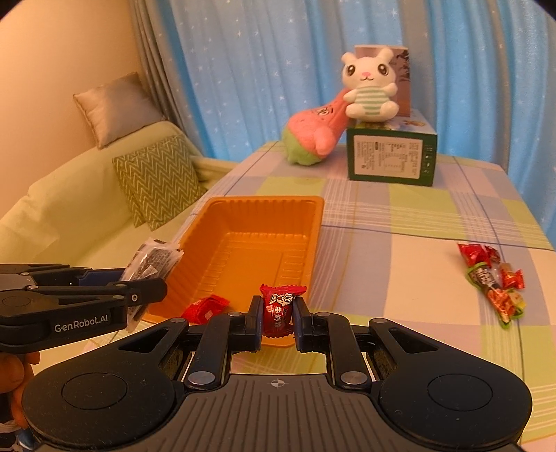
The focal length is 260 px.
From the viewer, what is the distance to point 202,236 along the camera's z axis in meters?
0.44

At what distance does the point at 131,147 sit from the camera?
1135mm

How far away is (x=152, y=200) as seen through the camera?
3.771ft

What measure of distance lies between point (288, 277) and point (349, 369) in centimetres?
33.3

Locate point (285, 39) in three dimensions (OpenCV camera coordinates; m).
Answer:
(0.032, -0.732, 0.740)

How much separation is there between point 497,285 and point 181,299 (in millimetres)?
474

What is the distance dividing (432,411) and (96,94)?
1671mm

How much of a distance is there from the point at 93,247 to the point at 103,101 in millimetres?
804

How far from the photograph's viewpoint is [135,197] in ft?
3.72

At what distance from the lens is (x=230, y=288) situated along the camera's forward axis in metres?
0.39

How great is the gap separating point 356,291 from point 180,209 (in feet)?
3.65

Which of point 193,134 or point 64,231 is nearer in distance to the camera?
point 64,231

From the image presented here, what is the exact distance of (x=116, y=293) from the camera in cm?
14.0

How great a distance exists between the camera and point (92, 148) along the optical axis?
3.473ft

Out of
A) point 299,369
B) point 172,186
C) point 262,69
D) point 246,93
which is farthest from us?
point 172,186

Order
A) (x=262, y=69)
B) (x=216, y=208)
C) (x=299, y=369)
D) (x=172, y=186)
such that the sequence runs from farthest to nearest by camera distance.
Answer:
(x=172, y=186) → (x=262, y=69) → (x=216, y=208) → (x=299, y=369)

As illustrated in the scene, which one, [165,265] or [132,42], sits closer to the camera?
[165,265]

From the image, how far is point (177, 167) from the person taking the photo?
1.22 meters

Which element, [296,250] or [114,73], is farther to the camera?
[114,73]

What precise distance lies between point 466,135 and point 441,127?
0.10 m

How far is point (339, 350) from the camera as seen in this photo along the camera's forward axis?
0.07 m

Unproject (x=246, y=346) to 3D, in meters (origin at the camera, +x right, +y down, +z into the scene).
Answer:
(-0.011, 0.038, 0.088)

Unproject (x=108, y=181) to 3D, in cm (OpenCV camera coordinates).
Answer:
(-84.5, -29.5, 108.2)
